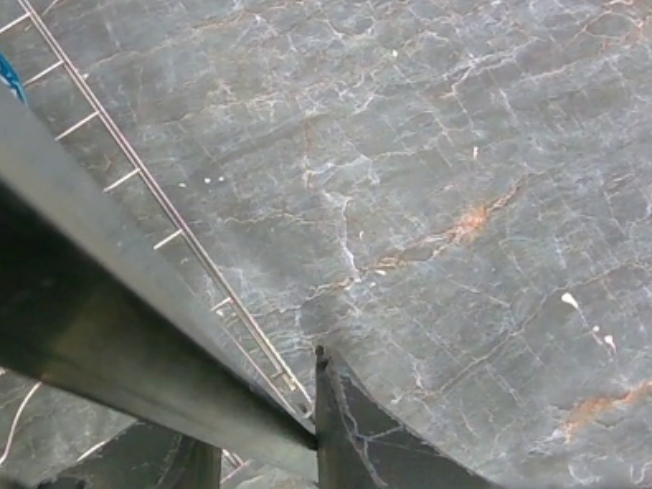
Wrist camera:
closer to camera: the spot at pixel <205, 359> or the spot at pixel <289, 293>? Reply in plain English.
When the spot at pixel <205, 359> and the spot at pixel <289, 293> are compared by distance to the camera, the closer is the spot at pixel <205, 359>.
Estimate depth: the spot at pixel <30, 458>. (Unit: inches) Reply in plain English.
The camera is separated from the spot at pixel <30, 458> by 11.3 inches.
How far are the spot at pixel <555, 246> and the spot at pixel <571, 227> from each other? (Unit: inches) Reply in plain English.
distance from the spot at pixel <555, 246> to the spot at pixel <571, 227> is roughly 0.5 inches
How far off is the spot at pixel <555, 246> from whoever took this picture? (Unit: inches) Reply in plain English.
Seen from the camera, the spot at pixel <555, 246> lies at a depth of 12.2 inches.
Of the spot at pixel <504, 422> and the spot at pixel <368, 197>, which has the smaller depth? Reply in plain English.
Of the spot at pixel <504, 422> and the spot at pixel <368, 197>, the shallower in depth is the spot at pixel <504, 422>.
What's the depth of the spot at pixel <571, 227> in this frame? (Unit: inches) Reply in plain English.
In camera coordinates, the spot at pixel <571, 227> has a depth of 12.3 inches.
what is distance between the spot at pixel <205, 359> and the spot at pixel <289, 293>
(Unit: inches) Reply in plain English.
The direct distance between the spot at pixel <205, 359> and the spot at pixel <289, 293> works out to 9.1 inches.
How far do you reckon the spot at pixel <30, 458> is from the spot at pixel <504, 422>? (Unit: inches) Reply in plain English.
The segment joining the spot at pixel <30, 458> and the spot at pixel <504, 422> has a length of 8.6 inches.
